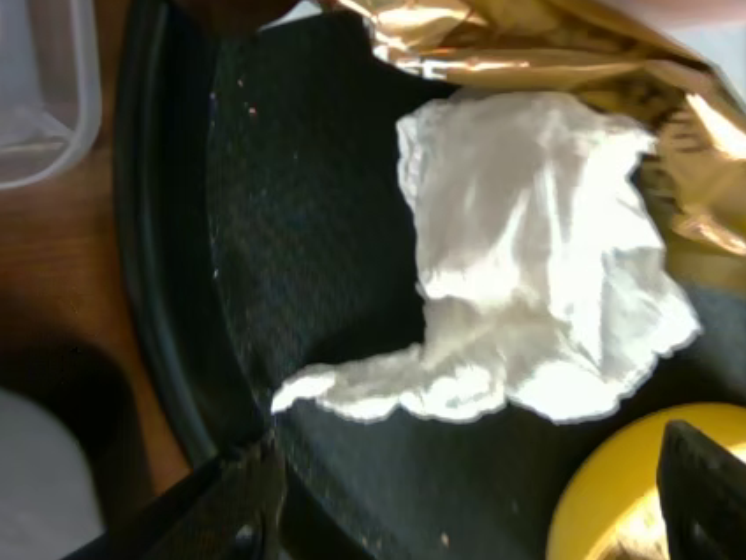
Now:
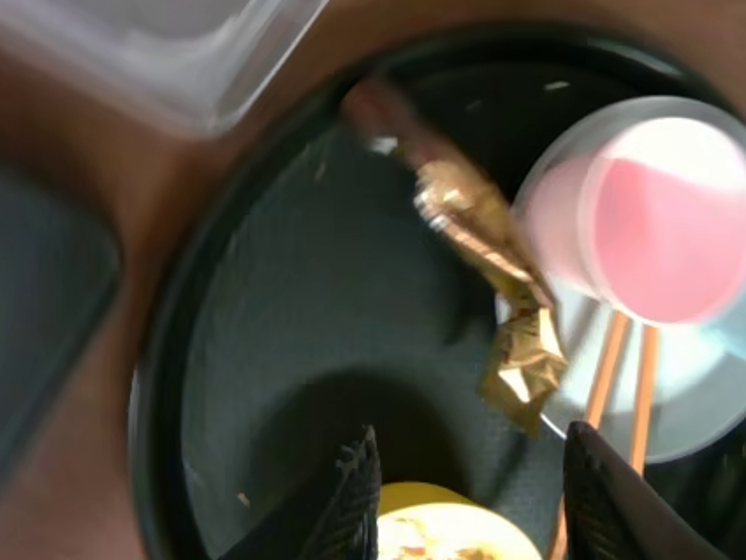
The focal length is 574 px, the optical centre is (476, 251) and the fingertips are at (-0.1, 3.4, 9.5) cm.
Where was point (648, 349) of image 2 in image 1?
out of view
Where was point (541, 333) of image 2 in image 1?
[710, 134]
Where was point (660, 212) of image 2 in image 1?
out of view
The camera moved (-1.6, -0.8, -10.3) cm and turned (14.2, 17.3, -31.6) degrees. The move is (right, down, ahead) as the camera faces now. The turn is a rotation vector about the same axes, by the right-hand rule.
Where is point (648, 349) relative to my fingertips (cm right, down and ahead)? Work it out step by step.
In image 1: out of view, so can't triangulate
Depth by eye ≈ 29.7 cm
Right of the camera = (x - centre x) * depth / focal length = (648 - 476) * 29.7 / 574 = 8.9 cm
Down from the camera = (y - centre y) * depth / focal length = (349 - 251) * 29.7 / 574 = 5.1 cm
From the fingertips = (right, down, depth) - fingertips = (8.9, 5.1, 29.7) - (-0.1, 3.4, 9.5) = (9.0, 1.7, 20.2) cm
Between the fingers? no
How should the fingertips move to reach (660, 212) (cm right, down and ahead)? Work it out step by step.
In image 1: out of view, so can't triangulate
Depth by eye ≈ 24.3 cm
Right of the camera = (x - centre x) * depth / focal length = (660 - 476) * 24.3 / 574 = 7.8 cm
Down from the camera = (y - centre y) * depth / focal length = (212 - 251) * 24.3 / 574 = -1.7 cm
From the fingertips = (right, down, depth) - fingertips = (7.8, -1.7, 24.3) - (-0.1, 3.4, 9.5) = (7.9, -5.1, 14.8) cm
Between the fingers? no
